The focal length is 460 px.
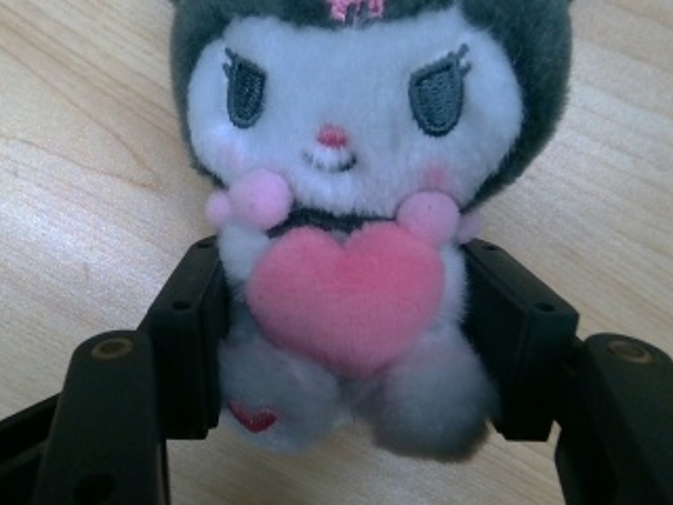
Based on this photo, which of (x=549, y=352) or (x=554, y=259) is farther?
(x=554, y=259)

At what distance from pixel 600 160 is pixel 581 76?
22mm

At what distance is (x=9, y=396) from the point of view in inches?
4.53

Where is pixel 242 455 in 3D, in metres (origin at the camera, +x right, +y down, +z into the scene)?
(-0.026, 0.056, 0.123)

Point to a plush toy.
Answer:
[354, 179]

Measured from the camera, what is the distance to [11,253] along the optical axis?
0.112 m

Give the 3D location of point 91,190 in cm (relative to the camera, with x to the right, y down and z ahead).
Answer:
(-6.3, -1.6, 11.2)

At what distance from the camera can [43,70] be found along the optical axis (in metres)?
0.108

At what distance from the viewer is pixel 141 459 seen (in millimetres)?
48

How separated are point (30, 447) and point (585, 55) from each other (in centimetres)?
14.7

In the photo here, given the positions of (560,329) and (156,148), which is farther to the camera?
(156,148)

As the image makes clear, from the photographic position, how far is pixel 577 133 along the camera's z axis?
0.408 ft

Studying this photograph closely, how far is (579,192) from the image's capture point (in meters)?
0.126

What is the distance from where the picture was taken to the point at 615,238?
0.128 meters

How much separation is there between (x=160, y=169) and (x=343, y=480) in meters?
0.097

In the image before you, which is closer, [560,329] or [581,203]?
[560,329]

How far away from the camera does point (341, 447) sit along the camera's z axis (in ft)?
0.413
